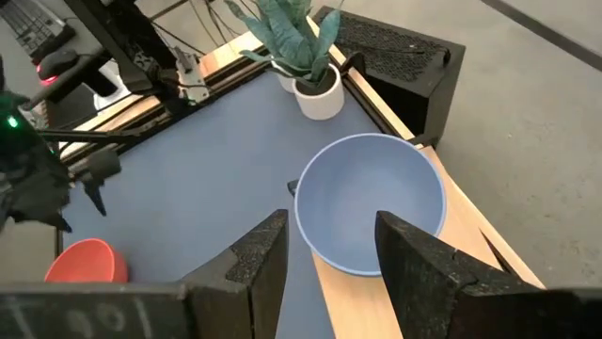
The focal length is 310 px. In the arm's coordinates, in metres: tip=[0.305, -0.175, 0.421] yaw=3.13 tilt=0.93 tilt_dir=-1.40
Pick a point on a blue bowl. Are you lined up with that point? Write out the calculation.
Blue bowl: at (369, 174)
Going straight down, the gripper lands at: (368, 312)
Gap right in the image ≈ 0.019 m
Gap up in the image ≈ 0.138 m
Image right, in the arm's axes = (cos(yaw), sin(yaw)) = (cos(3.13), sin(3.13)) = (-1.000, 0.012)
Image up, in the arm's axes = (-sin(yaw), cos(yaw)) = (-0.012, -1.000)
Move = gap right × image right + gap up × image up = 0.019 × (-1.000, 0.012) + 0.138 × (-0.012, -1.000) = (-0.021, -0.138) m
Target = tip + move = (0.305, -0.175) + (-0.021, -0.138) = (0.284, -0.313) m
Distance to move = √((-0.021)² + (-0.138)²) = 0.140 m
Lined up (within 0.02 m)? 0.140 ≥ 0.02, so no
